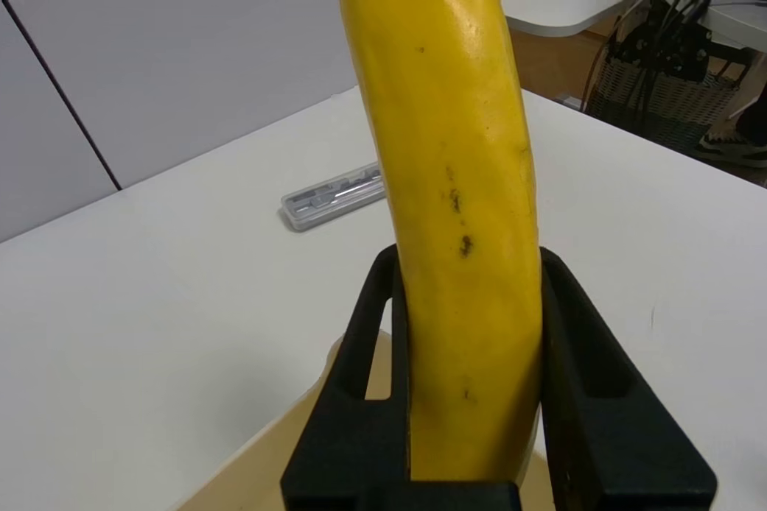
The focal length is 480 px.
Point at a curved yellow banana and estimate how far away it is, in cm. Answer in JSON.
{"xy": [429, 45], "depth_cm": 8.4}
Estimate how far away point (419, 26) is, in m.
0.084
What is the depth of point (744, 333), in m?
0.312
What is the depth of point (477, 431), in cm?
10.1
